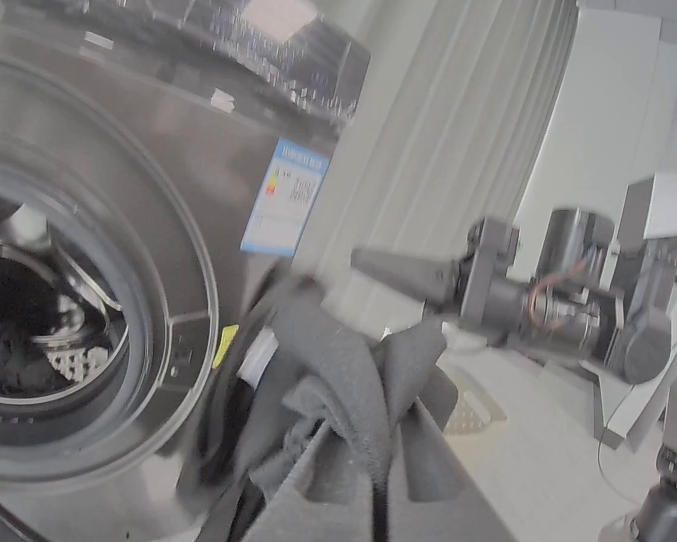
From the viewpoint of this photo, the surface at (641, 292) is 0.18 metres away.
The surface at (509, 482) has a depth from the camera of 0.87 metres.
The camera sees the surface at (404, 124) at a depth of 0.94 metres.
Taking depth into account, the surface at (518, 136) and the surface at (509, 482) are 1.76 metres apart.
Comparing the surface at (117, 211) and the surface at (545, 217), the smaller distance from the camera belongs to the surface at (117, 211).
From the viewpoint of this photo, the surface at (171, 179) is 0.23 metres away.
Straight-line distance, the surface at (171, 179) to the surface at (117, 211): 0.05 metres.
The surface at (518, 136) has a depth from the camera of 1.57 metres.
